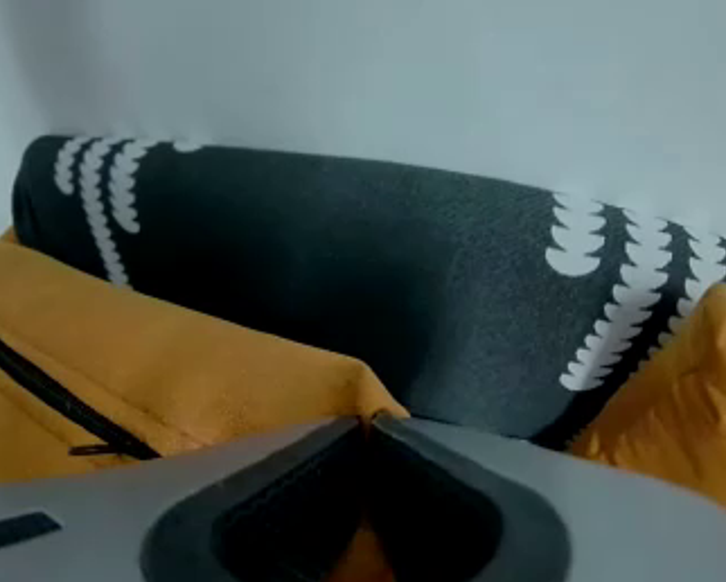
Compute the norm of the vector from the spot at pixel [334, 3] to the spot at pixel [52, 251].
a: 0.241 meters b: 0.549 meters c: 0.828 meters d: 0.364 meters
b
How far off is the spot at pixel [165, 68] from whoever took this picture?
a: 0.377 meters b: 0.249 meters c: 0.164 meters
b
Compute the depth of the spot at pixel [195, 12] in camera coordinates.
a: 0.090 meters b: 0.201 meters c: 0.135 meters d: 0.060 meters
b
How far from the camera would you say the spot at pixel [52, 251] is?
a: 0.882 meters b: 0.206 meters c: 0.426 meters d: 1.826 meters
c
